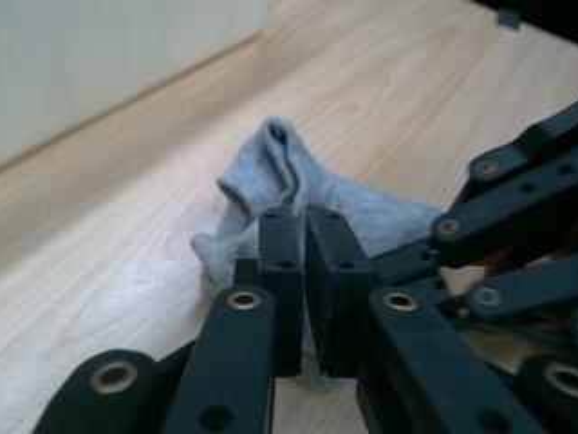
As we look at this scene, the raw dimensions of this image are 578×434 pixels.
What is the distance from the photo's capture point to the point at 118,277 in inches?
5.42

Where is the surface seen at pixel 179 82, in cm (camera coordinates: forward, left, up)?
(22.0, 6.3, 7.7)

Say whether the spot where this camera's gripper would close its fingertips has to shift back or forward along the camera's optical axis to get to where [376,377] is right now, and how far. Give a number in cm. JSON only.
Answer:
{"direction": "back", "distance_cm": 4.3}

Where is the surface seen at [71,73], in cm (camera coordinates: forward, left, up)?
(15.4, 8.9, 5.9)

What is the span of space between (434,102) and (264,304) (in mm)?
244

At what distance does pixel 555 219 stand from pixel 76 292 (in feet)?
0.49

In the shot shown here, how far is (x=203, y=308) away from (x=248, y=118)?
0.11 metres

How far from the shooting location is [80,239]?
14.3 centimetres

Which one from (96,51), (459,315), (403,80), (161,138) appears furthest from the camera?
(403,80)

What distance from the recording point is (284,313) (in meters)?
0.08

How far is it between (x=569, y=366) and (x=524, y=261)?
0.08 m

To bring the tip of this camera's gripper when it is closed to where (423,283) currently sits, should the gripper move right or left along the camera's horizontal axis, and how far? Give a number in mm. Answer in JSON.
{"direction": "right", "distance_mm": 31}

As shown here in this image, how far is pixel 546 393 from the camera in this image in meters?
0.05

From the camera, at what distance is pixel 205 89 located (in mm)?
222

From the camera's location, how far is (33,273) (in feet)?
0.43

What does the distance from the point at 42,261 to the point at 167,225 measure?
0.153 ft

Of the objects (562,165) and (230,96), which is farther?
(230,96)

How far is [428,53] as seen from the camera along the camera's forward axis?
31.8cm

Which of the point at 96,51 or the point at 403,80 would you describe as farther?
the point at 403,80

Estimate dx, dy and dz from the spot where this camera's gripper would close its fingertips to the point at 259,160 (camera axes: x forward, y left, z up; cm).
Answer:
(1.3, 1.1, 2.6)

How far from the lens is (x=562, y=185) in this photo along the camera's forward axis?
0.357 feet

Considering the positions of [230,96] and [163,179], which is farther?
[230,96]

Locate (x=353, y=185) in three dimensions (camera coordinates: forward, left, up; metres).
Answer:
(0.140, -0.022, 0.011)

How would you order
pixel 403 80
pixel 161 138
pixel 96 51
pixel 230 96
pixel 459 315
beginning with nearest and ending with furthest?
pixel 459 315 < pixel 96 51 < pixel 161 138 < pixel 230 96 < pixel 403 80

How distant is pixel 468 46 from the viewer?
0.34 m

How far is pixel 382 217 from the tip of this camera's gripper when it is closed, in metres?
0.03

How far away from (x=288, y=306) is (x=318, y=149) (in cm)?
14.4
